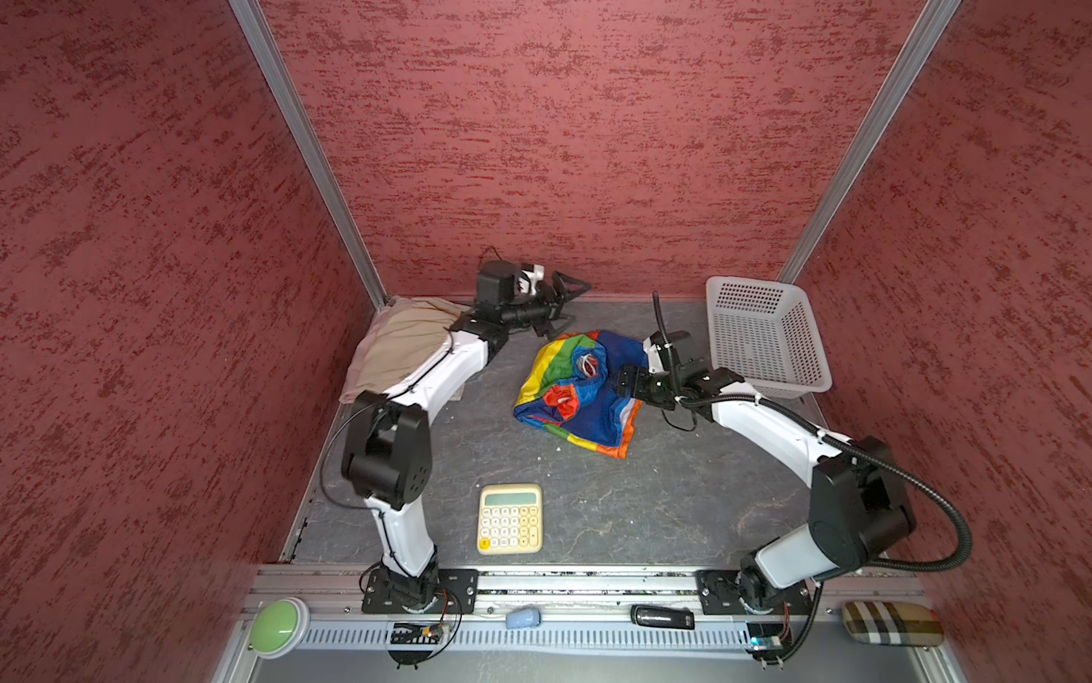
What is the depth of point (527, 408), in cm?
95.7
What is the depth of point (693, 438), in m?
0.966
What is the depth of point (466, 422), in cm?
98.2
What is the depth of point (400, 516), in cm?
53.2
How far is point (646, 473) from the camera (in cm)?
90.4
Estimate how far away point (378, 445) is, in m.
0.517
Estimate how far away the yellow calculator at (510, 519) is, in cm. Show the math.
Opposite edges: (478, 519), (542, 519)
True size ≈ 12.9 cm
Apparent size = 542 - 478 = 64 px
Focal length ≈ 410 px
Depth = focal length × true size / apparent size = 410 × 12.9 / 64 = 82.6 cm
